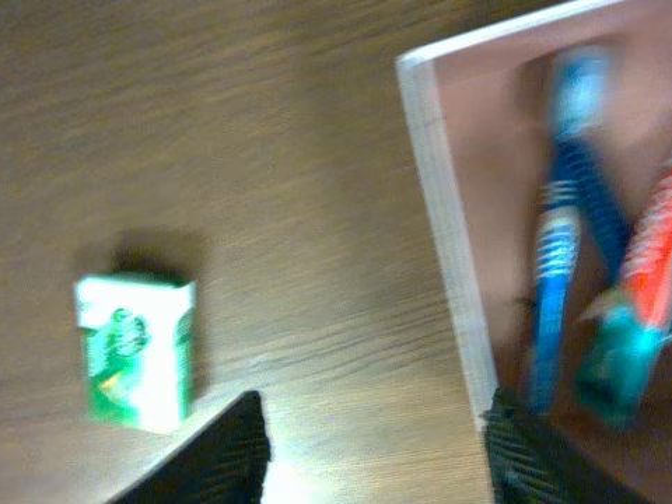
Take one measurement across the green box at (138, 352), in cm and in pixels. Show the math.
Actual span ≈ 5.9 cm
Edge pixels: (82, 350), (191, 354)
Span in the image = √((191 - 82)² + (354 - 350)²) = 109 px
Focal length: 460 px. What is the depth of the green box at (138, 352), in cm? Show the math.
Distance from the camera = focal length × actual span / span in the image = 460 × 5.9 / 109 = 24.9 cm
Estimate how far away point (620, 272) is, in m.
0.221
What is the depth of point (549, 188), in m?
0.229
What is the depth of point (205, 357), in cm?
27.7
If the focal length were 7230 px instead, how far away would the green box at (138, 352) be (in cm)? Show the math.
Distance from the camera = focal length × actual span / span in the image = 7230 × 5.9 / 109 = 391.3 cm
